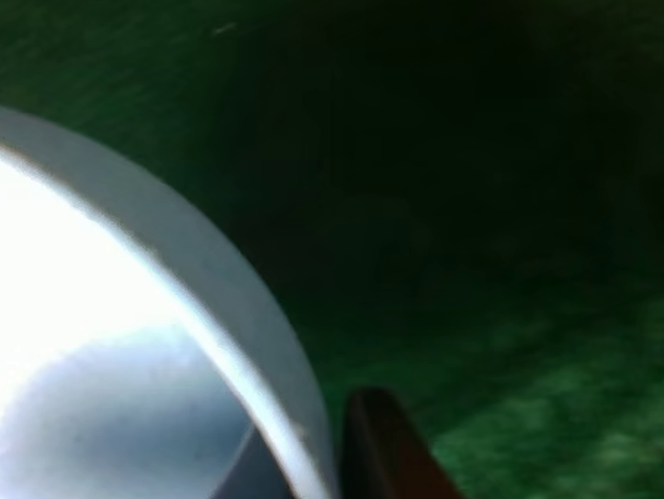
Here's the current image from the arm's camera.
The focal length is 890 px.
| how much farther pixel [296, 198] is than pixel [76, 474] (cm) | 12.4 |
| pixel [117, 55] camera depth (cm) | 24.8 |
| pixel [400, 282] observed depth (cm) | 26.3 |
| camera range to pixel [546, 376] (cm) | 26.9 |
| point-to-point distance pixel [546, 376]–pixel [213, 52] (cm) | 13.6 |
